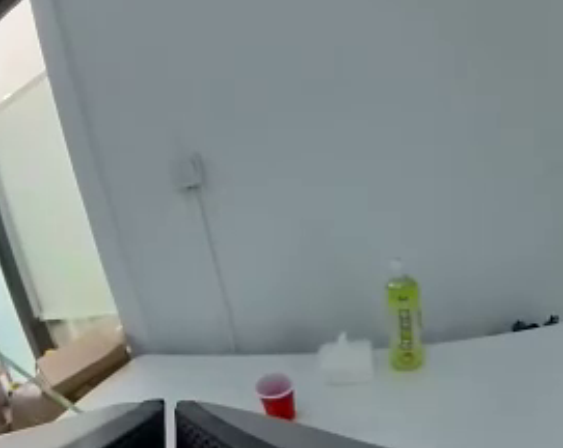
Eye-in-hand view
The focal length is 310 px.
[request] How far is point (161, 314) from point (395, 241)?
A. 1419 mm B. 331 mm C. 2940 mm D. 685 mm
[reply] D
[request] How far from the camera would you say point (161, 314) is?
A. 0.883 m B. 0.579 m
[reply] A
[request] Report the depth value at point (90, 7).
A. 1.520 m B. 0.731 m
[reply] B
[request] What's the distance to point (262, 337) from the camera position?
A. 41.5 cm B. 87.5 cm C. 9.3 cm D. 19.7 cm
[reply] B
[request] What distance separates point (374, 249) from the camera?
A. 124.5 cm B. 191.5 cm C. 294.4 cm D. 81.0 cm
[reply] D
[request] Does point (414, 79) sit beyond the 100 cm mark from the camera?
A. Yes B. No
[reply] B
